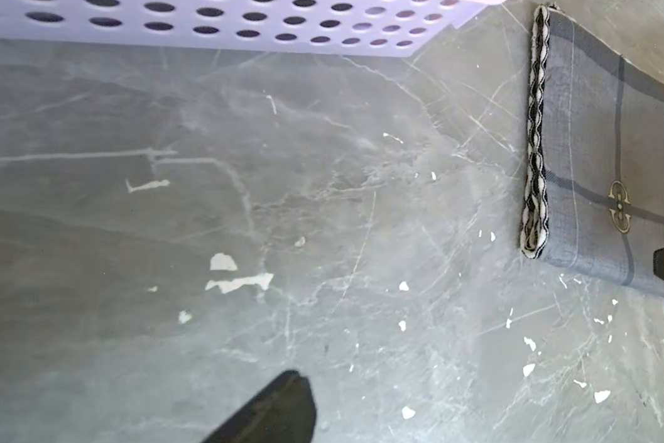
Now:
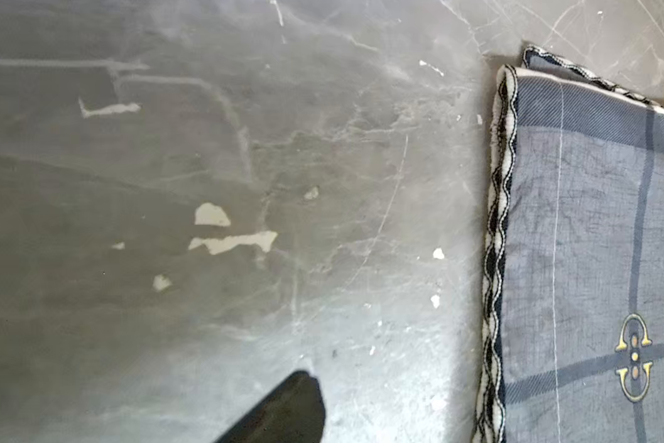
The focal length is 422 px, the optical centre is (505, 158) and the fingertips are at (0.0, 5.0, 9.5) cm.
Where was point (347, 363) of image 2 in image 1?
[331, 379]
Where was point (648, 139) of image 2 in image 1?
[572, 189]
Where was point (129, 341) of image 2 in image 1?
[160, 364]
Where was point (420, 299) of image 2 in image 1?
[390, 324]
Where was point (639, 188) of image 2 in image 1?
[568, 225]
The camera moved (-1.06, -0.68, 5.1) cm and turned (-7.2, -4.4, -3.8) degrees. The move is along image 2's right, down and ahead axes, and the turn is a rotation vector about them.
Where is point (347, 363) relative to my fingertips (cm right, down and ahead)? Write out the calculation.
In image 1: (331, 379)
Lens distortion: small
Corrected for the turn = (331, 379) rotated by (7.2, 4.4, 3.8) degrees = (364, 300)
Shift in y = 300 - 363 = -63 px
Pixels from centre = 300 - 158 = 142 px
Depth = (focal length · move down - pixels from centre · move ahead) / shift = (422 · (-0.68) - 142 · 5.1) / (-63) = (-286.96 - 724.2) / (-63) = -1011.16 / (-63) = 16.1 cm
Right of the camera ≈ -6.0 cm
Down from the camera ≈ 7.3 cm
Offset = (right, down, depth) - fingertips = (-6.0, 7.3, 16.1) - (0.0, 5.0, 9.5) = (-6.0, 2.3, 6.6) cm
Would the fingertips close on that exact spot? no
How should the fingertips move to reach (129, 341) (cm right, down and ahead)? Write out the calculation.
In image 1: (160, 364)
Lens distortion: small
Corrected for the turn = (160, 364) rotated by (7.2, 4.4, 3.8) degrees = (215, 273)
Shift in x = 215 - 129 = 86 px
Pixels from centre = 215 - 505 = -290 px
Depth = (focal length · move right - pixels from centre · move ahead) / shift = (422 · (-1.06) - (-290) · 5.1) / 86 = (-447.32 - (-1479)) / 86 = 1031.68 / 86 = 12.0 cm
Right of the camera ≈ -10.7 cm
Down from the camera ≈ 4.9 cm
Offset = (right, down, depth) - fingertips = (-10.7, 4.9, 12.0) - (0.0, 5.0, 9.5) = (-10.7, -0.1, 2.5) cm
Would the fingertips close on that exact spot? no
